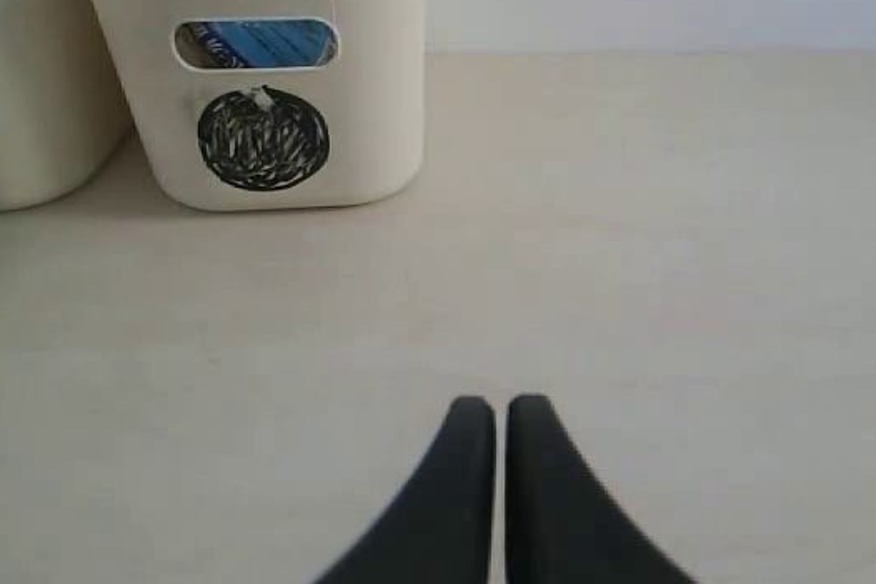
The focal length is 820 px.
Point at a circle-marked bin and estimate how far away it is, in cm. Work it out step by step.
Position in the image: (335, 130)
Endpoints: (109, 39), (423, 39)
Size in pixels = 423 - 109 = 314 px
Physical size: about 15.6 cm
Distance from the camera = focal length * physical size / size in pixels = 820 * 15.6 / 314 = 40.7 cm
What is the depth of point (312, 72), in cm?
41.5
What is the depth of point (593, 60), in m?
0.660
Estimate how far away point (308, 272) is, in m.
0.429
